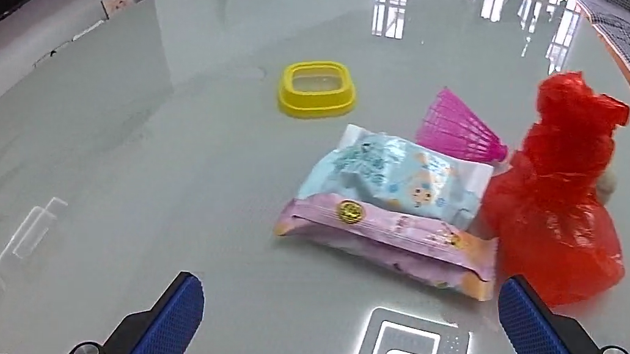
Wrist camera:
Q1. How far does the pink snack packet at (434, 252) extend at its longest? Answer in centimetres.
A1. 13

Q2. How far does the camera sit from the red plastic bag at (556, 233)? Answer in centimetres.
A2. 18

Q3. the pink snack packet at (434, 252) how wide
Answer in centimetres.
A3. 3

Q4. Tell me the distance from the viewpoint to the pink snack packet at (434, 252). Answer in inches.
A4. 8

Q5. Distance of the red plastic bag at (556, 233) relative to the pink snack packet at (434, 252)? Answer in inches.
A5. 3

